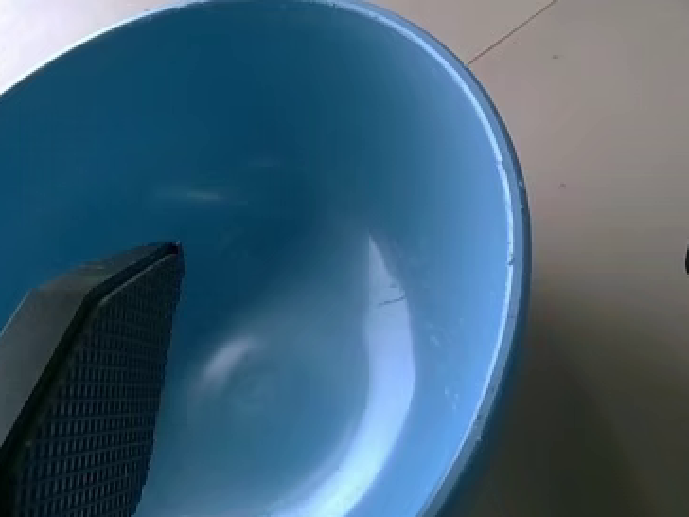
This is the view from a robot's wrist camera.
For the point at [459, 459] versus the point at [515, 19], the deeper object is the point at [515, 19].
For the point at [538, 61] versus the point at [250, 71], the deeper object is the point at [538, 61].
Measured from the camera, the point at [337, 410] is 6.1 inches away.
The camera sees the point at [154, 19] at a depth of 6.2 inches.
